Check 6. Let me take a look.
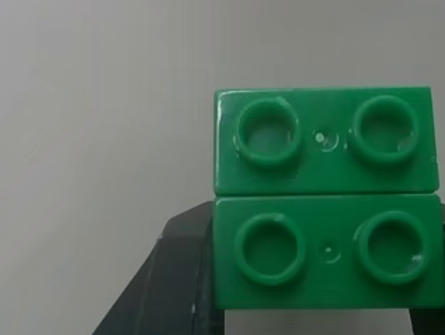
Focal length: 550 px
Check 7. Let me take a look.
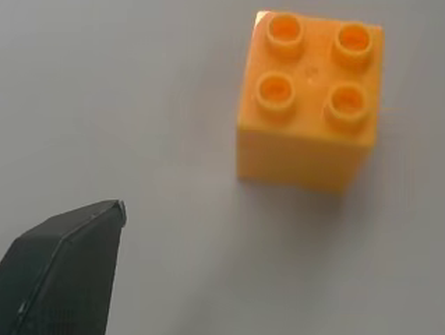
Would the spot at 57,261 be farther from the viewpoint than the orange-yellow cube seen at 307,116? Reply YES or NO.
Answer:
NO
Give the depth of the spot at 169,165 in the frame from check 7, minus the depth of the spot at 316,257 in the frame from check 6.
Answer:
0.073 m
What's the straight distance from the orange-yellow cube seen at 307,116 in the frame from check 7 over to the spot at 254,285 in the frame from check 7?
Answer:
0.047 m
